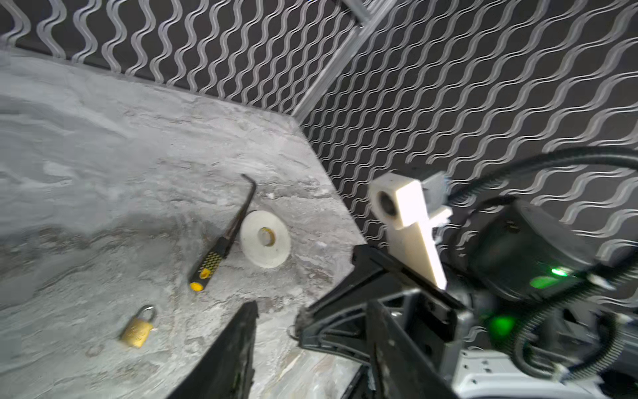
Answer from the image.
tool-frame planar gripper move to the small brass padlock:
left: 0.212 m, down: 0.182 m
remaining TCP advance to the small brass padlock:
0.104 m
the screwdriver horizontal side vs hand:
left
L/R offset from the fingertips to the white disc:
left: 0.101 m
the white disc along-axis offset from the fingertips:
0.321 m
